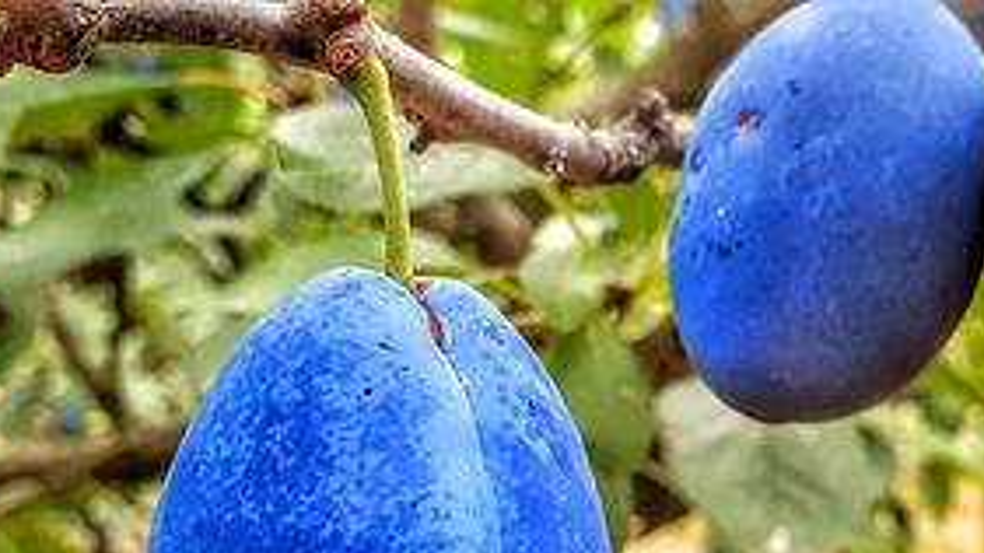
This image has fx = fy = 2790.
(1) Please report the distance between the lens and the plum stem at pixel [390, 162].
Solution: ~23.5 cm
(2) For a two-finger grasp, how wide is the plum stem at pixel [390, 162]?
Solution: ~0.2 cm
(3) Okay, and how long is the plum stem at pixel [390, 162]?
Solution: ~2.0 cm
